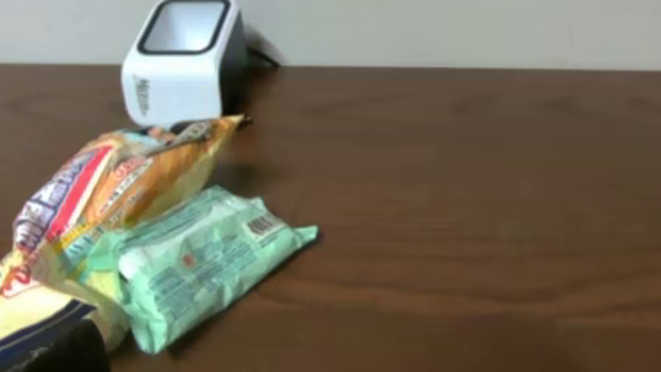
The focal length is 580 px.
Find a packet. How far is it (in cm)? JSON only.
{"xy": [192, 257], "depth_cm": 31.2}
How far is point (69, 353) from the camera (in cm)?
8.3
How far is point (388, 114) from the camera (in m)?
0.52
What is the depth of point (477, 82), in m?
0.57
